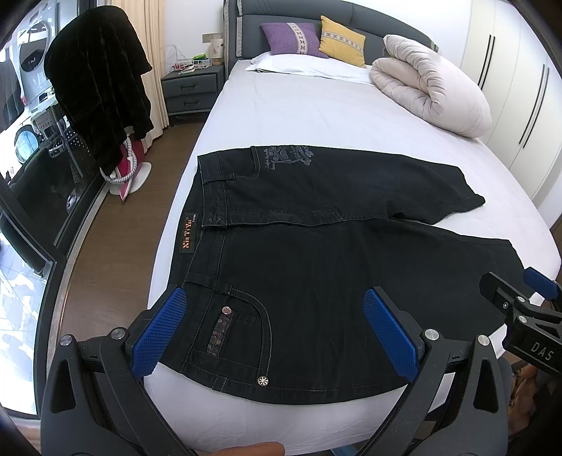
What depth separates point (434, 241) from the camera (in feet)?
1.165

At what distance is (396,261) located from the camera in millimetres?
328

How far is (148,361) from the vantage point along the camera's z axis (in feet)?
0.221

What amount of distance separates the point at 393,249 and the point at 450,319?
0.580ft

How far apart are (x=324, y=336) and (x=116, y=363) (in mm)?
257

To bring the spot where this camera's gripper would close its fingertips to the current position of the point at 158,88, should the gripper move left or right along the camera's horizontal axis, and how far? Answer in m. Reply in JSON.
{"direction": "left", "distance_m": 0.893}

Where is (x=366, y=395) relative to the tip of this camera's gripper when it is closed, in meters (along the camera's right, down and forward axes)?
(0.121, 0.183, 0.075)

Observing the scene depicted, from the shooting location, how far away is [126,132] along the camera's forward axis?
96.8 cm

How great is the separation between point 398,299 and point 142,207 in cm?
131.1

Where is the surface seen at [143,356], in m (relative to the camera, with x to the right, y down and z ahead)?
(-0.054, 0.051, 0.065)

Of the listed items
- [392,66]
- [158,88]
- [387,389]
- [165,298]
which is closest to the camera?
[165,298]

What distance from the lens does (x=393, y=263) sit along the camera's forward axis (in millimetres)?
325

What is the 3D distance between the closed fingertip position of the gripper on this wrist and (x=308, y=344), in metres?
0.168

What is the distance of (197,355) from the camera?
228 millimetres

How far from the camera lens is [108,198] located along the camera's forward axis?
1.161 m

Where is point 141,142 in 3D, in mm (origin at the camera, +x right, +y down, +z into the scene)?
(-851, -560, 1098)

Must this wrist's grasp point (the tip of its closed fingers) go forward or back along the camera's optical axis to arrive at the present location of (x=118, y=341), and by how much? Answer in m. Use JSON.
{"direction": "back", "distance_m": 0.070}

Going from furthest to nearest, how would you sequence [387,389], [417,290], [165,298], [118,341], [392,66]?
[392,66], [417,290], [387,389], [165,298], [118,341]

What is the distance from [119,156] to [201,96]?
0.811 m

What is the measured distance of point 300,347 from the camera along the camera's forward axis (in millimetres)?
247

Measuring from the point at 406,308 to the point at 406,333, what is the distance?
10.70 inches

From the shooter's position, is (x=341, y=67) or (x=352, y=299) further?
(x=341, y=67)

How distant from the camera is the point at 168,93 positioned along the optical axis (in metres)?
1.353

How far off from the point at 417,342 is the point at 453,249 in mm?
428

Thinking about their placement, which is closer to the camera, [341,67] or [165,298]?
[165,298]

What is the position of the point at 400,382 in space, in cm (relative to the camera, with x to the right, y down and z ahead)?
(17.8, 21.5, 21.1)

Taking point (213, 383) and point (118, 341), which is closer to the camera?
point (118, 341)
